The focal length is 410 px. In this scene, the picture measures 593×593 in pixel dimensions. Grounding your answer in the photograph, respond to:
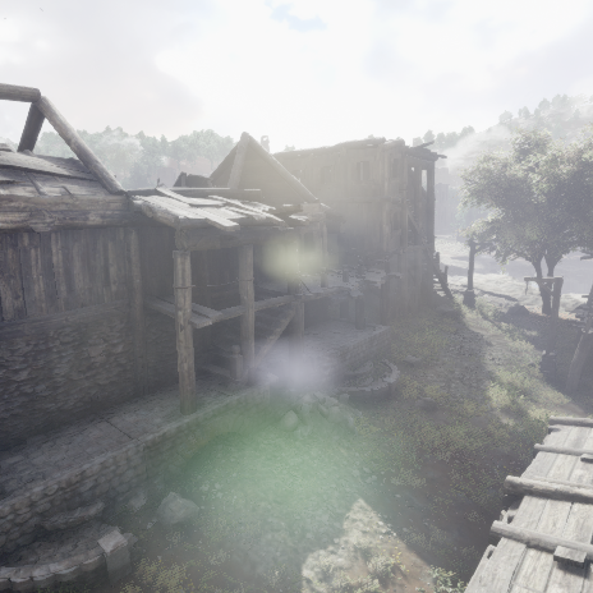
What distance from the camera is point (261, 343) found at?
13.4m

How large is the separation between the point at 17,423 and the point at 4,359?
1.68 meters

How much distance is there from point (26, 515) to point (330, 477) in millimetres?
7155

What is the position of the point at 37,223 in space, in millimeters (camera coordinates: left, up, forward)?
(6131, 1732, 9711)

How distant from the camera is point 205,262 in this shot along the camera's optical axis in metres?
13.6

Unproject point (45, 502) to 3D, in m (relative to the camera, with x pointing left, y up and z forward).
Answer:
(5.10, -4.19, 8.16)

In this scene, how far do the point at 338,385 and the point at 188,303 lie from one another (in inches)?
292

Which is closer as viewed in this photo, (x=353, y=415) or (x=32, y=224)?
(x=32, y=224)

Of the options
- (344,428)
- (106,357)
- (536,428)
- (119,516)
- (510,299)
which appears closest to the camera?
(119,516)

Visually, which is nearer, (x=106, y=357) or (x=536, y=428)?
(x=106, y=357)

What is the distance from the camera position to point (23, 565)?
24.7 ft

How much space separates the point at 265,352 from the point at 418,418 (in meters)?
6.11

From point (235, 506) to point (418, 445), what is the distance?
6.40 metres

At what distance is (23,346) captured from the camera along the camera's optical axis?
32.1 ft

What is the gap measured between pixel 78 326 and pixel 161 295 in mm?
2531

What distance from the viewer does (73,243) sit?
34.5 ft

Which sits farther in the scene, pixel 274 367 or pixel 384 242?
pixel 384 242

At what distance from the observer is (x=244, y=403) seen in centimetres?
1206

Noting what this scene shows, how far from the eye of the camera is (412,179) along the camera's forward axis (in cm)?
2949

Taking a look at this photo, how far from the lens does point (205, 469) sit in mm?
10761

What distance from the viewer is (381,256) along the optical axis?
22.1m

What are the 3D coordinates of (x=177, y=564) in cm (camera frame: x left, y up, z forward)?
(247, -554, 829)

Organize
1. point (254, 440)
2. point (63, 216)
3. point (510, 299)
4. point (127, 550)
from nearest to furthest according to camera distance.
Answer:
point (127, 550) → point (63, 216) → point (254, 440) → point (510, 299)
